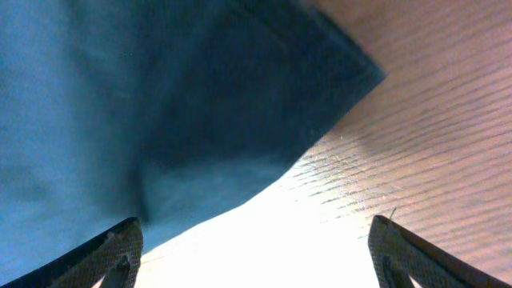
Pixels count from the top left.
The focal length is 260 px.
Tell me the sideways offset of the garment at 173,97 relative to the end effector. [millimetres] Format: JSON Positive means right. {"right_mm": -39}
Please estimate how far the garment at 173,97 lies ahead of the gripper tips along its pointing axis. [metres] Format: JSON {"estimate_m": 0.049}
